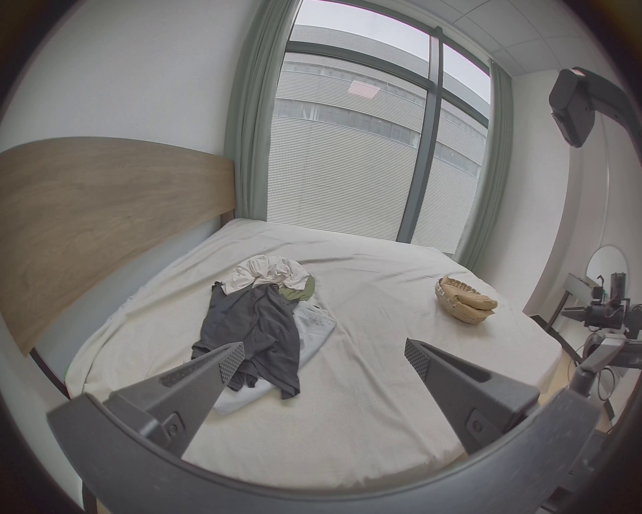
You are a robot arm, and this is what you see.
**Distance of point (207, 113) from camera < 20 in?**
Nope.

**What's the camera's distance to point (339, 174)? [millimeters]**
Around 1421 mm.

